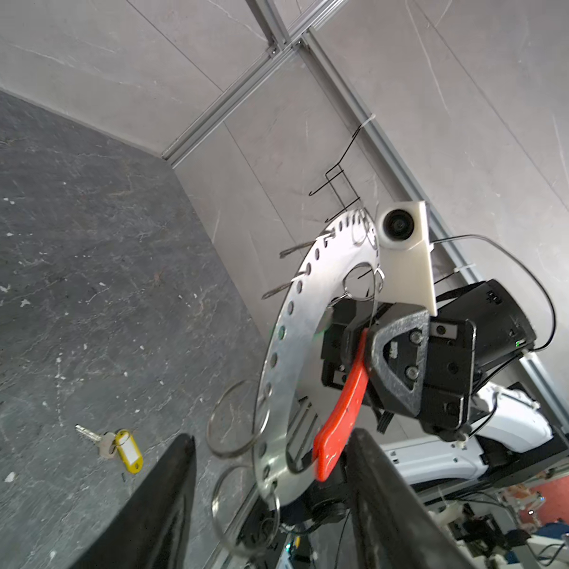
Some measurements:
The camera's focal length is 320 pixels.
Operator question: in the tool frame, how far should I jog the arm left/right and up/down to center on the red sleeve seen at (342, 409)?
3.3 cm right / 2.9 cm down
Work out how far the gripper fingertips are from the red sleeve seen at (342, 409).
6.0 cm
